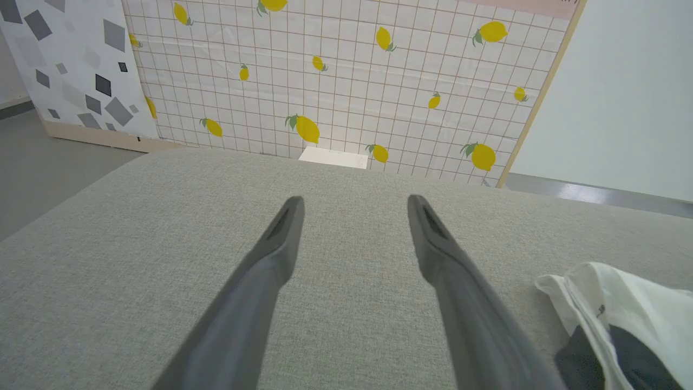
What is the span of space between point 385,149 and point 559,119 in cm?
65.8

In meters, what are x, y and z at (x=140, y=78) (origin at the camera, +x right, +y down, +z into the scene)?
(-0.702, -0.369, 0.891)

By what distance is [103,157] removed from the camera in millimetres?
1016

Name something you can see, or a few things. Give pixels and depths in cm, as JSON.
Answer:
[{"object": "white screen", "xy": [352, 82], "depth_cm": 81.2}]

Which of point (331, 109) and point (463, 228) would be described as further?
point (331, 109)

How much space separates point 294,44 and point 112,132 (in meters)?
0.847

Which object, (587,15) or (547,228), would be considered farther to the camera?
(587,15)

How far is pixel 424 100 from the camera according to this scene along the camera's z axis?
32.01 inches

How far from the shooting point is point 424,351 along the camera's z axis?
18.5 centimetres

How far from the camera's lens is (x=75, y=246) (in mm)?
237

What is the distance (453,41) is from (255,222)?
2.388 ft

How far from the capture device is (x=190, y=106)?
3.047 ft

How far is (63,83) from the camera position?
0.937 meters

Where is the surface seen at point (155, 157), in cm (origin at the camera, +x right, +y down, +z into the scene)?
(-28.6, -4.3, 39.7)

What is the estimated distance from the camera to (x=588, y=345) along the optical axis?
0.177m

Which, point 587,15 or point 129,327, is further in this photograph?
point 587,15

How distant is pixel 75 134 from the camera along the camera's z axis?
1.062m

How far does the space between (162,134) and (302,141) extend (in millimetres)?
555
